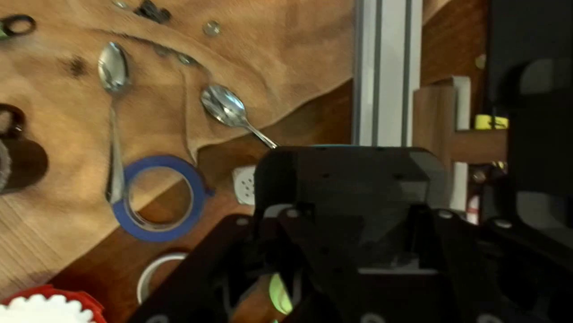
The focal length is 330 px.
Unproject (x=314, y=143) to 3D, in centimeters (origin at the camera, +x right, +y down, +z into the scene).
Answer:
(3.6, -2.7, 46.2)

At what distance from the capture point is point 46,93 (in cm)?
40.7

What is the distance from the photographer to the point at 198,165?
43.4 centimetres

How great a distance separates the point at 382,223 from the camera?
0.142 m

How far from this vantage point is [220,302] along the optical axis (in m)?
0.093

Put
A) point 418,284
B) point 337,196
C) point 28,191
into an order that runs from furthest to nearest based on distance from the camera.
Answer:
point 28,191 > point 337,196 > point 418,284

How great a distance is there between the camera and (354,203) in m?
0.143

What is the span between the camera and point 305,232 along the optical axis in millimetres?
108

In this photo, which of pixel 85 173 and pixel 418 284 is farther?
pixel 85 173

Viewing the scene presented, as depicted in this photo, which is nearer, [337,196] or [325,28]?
[337,196]

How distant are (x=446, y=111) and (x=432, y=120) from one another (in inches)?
0.58

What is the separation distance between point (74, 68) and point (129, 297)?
0.298m

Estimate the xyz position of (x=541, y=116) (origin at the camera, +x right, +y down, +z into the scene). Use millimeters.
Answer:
(141, -26, 184)

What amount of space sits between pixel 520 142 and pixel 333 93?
294mm

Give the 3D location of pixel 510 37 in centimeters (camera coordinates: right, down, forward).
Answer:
(13.2, -7.4, 19.5)

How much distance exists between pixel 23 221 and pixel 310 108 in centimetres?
38.9

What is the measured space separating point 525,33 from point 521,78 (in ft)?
0.101

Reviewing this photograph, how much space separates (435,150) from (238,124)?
24.1 centimetres

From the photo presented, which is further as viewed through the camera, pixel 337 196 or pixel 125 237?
pixel 125 237

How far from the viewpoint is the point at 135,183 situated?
1.365ft

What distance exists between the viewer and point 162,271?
429 mm

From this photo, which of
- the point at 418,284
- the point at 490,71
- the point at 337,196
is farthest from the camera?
the point at 490,71

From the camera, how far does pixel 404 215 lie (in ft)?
0.467
